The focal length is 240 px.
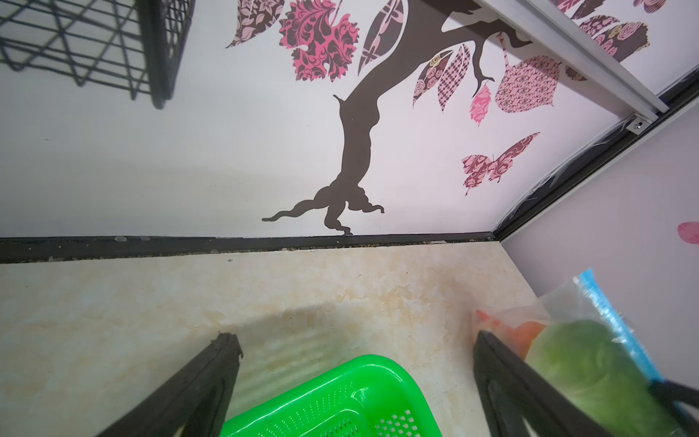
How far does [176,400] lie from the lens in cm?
6.4

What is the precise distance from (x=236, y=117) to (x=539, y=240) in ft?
2.716

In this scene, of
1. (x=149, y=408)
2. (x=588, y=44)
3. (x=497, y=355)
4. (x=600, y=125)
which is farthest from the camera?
(x=600, y=125)

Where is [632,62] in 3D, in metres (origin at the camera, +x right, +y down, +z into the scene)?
(0.482, -0.234, 0.420)

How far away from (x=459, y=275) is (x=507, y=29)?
45.5 cm

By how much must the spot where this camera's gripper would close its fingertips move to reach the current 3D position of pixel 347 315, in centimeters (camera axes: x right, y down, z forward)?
(-0.8, 11.7, 31.5)

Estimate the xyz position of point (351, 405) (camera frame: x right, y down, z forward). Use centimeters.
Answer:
(-0.2, 24.3, 32.1)

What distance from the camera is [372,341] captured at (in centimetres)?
40.0

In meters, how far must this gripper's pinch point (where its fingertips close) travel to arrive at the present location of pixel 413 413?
0.262

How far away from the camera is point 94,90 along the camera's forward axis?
230 millimetres

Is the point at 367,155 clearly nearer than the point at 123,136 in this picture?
No

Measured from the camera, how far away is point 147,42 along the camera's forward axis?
0.305 feet

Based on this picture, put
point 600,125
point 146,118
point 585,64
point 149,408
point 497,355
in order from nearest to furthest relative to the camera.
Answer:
point 149,408 < point 497,355 < point 146,118 < point 585,64 < point 600,125

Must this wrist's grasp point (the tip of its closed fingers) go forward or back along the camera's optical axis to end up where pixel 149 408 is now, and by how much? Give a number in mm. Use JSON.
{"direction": "back", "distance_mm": 34}

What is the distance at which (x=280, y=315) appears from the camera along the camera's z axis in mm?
366

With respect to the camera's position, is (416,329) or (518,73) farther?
(416,329)

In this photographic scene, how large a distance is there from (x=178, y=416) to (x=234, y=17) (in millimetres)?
276

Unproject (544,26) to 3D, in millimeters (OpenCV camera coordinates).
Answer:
(220, -195, 280)

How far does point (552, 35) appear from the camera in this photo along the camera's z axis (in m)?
0.293

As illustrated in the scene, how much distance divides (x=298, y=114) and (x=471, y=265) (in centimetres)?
54.2

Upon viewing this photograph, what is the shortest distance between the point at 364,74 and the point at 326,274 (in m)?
0.306

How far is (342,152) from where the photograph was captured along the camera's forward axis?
1.272ft

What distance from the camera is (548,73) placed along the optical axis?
0.394 metres

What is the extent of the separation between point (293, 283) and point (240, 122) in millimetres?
243

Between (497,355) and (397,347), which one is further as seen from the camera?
(397,347)

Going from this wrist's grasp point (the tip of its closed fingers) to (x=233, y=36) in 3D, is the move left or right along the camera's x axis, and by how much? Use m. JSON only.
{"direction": "left", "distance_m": 0.115}

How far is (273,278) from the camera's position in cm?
39.6
